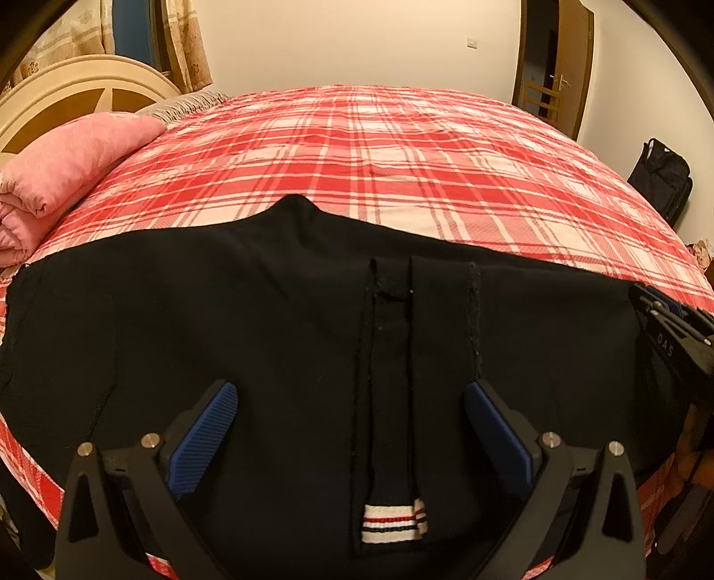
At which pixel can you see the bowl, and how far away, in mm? The camera can't see the bowl from here.
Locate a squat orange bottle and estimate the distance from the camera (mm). I don't see any squat orange bottle in this image.
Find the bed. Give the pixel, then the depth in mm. [401, 147], 329 millimetres
